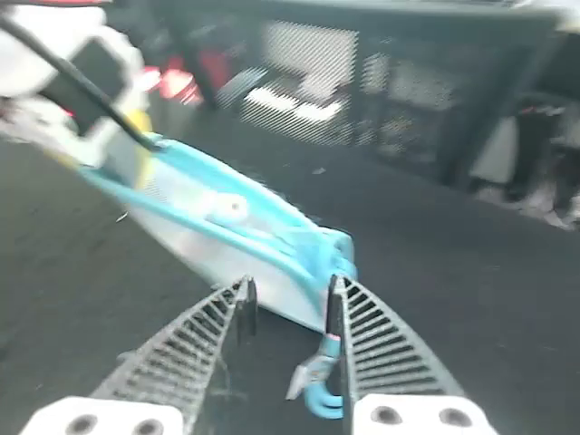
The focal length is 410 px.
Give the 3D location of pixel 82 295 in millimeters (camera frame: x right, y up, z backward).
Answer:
(-176, -71, -359)

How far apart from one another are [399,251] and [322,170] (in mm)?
135

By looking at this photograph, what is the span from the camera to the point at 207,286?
0.36m

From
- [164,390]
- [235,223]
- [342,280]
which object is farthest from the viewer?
[235,223]

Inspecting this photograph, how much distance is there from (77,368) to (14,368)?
0.168 ft

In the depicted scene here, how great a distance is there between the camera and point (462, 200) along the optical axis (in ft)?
1.39

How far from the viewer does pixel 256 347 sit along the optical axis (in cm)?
31.8

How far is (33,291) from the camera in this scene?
0.36m

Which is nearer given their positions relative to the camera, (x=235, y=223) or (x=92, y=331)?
(x=235, y=223)

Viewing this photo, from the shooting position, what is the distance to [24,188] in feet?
1.52

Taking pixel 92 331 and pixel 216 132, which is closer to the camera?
pixel 92 331

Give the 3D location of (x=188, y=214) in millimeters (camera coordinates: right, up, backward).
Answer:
(-46, 0, -195)

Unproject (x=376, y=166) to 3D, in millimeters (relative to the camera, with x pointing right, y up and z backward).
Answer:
(104, 55, -467)

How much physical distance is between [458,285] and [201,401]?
1.042 ft

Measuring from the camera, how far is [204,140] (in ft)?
1.70

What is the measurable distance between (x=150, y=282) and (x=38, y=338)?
0.312ft

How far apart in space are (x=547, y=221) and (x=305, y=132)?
0.28 m

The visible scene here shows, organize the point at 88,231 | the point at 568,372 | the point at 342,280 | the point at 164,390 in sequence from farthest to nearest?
the point at 88,231
the point at 568,372
the point at 342,280
the point at 164,390

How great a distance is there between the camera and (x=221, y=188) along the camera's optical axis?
0.20m

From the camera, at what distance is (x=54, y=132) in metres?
0.15

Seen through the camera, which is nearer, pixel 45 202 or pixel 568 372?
pixel 568 372

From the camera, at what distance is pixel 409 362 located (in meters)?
0.09

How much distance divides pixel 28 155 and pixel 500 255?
21.29 inches
